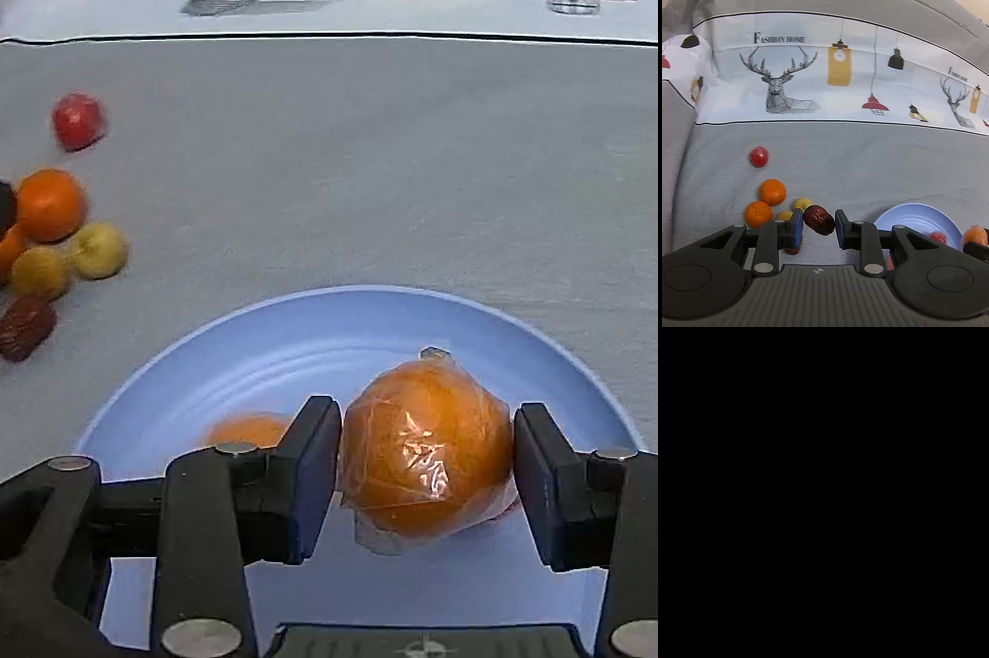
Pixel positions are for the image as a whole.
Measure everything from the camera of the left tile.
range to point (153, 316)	340 mm
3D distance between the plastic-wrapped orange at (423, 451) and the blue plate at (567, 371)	138 mm
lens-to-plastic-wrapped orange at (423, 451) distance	138 mm
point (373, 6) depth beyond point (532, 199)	136 mm
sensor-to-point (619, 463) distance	99 mm
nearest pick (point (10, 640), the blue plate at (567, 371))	point (10, 640)
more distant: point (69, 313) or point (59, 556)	point (69, 313)
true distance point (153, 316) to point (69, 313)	45 mm
